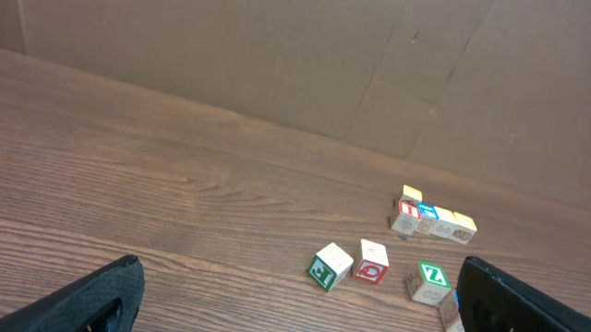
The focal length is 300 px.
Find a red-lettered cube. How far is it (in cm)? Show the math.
Pixel: (370, 266)
Opposite edges: (366, 280), (377, 243)
Size in the image = sqrt((377 - 366)**2 + (280 - 243)**2) = 39 px
Actual size ~ 4.1 cm
Depth = focal length * actual size / size in the image = 300 * 4.1 / 39 = 31.5 cm
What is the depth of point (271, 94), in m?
0.593
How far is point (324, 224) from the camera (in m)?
0.386
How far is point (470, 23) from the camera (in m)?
0.525
